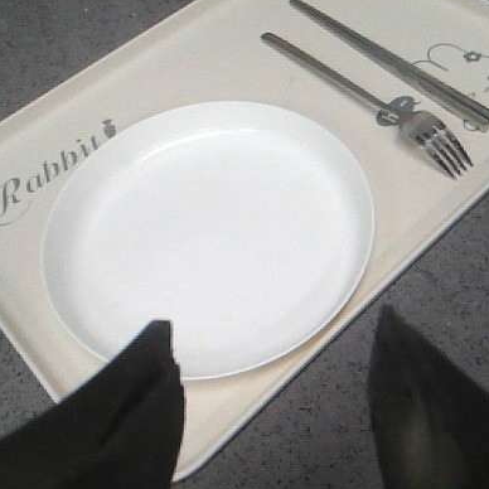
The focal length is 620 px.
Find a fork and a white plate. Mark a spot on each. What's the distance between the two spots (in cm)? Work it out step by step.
Fork: at (424, 130), depth ≈ 37.0 cm
White plate: at (219, 219), depth ≈ 36.4 cm
Gap in the image plane ≈ 13.3 cm
Depth gap = 37.0 - 36.4 = 0.6 cm
Distance = sqrt(gap in the image plane^2 + depth gap^2) = sqrt(13.3^2 + 0.6^2) = 13.3 cm
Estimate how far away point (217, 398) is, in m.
0.304
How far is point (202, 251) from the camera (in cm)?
35.3
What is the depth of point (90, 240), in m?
0.363
